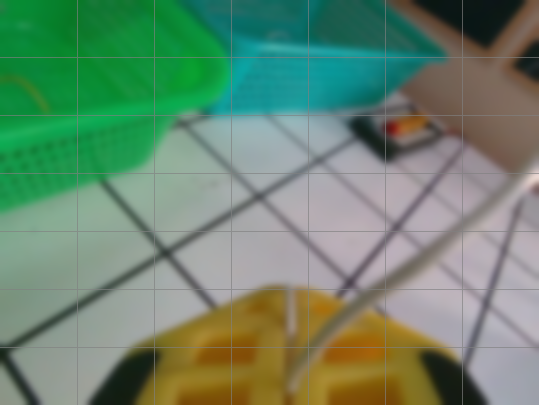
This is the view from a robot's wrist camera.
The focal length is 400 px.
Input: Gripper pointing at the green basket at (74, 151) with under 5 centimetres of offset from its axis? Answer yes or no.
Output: no
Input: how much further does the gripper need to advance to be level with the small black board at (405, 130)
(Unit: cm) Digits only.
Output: 40
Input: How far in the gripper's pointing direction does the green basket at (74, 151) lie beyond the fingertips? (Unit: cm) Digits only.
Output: 13
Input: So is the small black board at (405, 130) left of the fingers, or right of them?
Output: right
